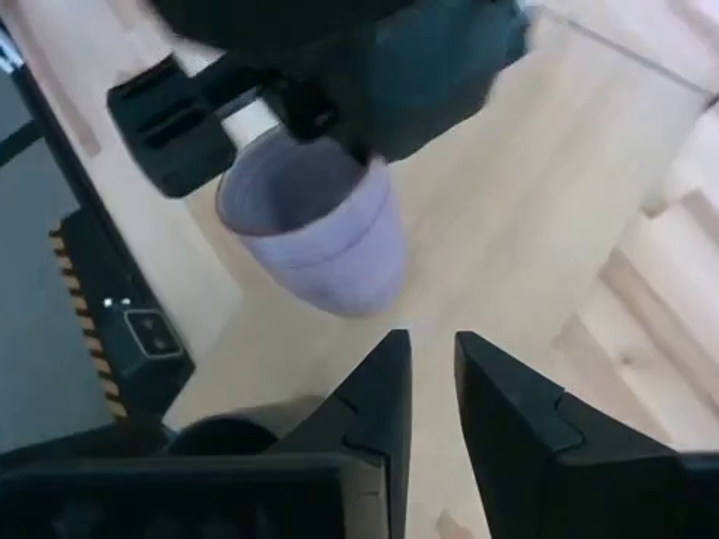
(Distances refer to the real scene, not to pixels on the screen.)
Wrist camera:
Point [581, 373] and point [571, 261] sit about 9 cm from each other.
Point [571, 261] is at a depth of 32 cm.
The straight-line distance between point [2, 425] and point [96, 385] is 30 cm.
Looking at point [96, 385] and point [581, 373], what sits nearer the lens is point [581, 373].
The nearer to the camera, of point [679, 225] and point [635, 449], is point [635, 449].
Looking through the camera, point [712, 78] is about 35 cm away.
